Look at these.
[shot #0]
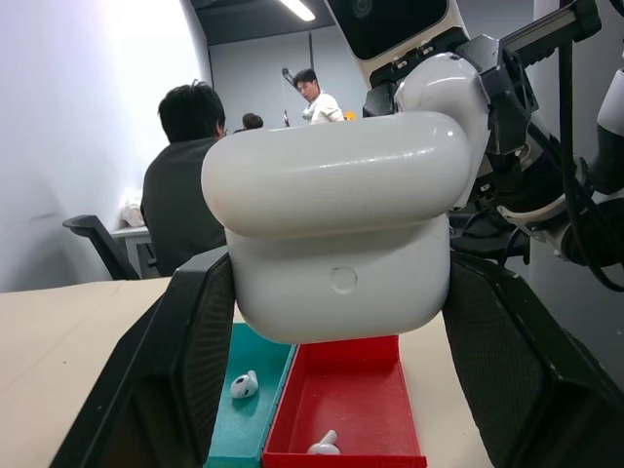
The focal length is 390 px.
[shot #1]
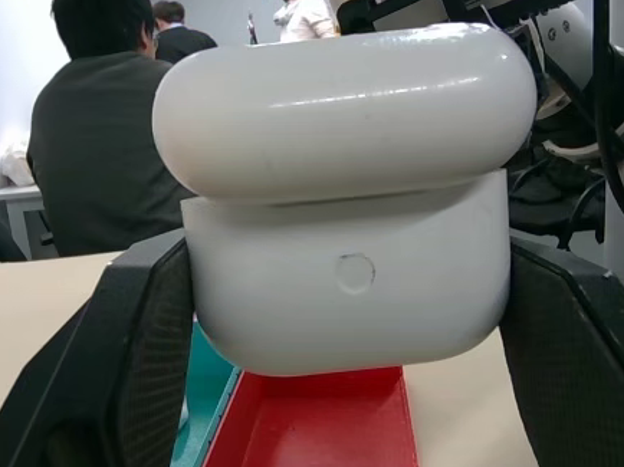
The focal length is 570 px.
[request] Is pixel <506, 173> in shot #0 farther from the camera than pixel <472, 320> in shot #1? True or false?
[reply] True
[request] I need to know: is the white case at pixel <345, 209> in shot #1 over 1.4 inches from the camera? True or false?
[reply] True
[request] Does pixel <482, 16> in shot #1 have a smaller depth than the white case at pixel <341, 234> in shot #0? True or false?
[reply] False
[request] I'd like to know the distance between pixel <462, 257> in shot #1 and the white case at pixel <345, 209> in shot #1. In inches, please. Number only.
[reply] 0.8
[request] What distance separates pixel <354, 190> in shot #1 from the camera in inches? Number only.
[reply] 3.2
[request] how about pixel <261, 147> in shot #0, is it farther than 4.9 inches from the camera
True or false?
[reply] False
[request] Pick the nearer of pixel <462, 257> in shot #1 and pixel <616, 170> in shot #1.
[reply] pixel <462, 257> in shot #1
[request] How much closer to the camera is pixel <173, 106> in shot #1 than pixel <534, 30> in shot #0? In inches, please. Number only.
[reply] 2.6
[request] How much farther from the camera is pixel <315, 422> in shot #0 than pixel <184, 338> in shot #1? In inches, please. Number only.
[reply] 7.3
